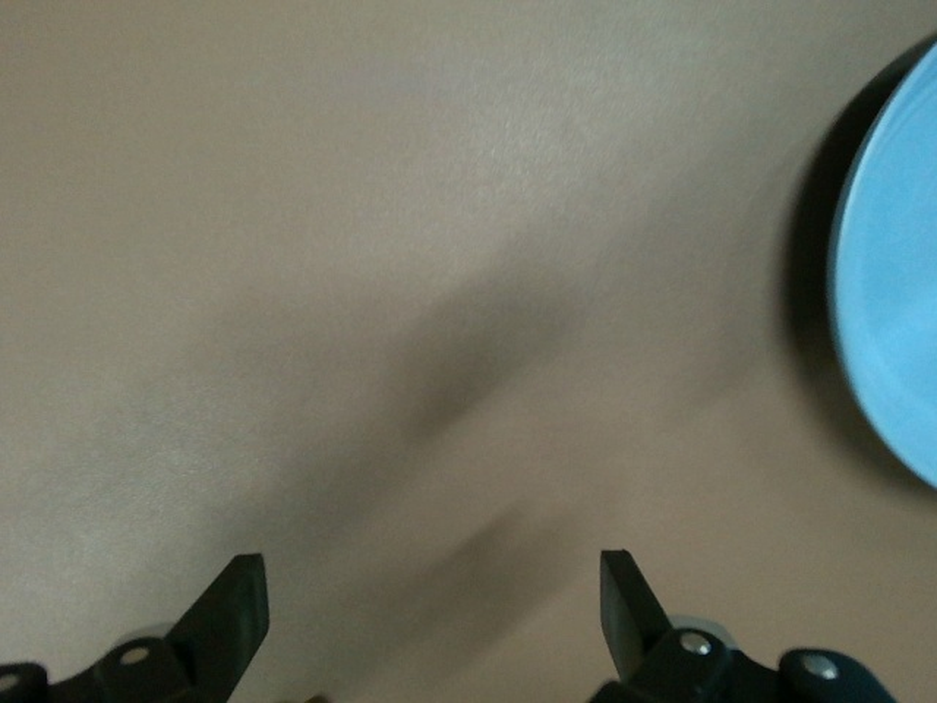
Question: From the wrist cam's point of view, where is the sky blue plate located at <883, 257> relative to the gripper's aim, horizontally and vertically?
Options: 17 cm right; 9 cm up | 17 cm left; 9 cm up | 17 cm left; 9 cm down | 17 cm right; 9 cm down
Answer: 17 cm right; 9 cm up

Question: Along the gripper's pointing direction, how far is the fingertip plane from the sky blue plate located at <883, 257>?
Options: 6 cm | 4 cm
Answer: 6 cm

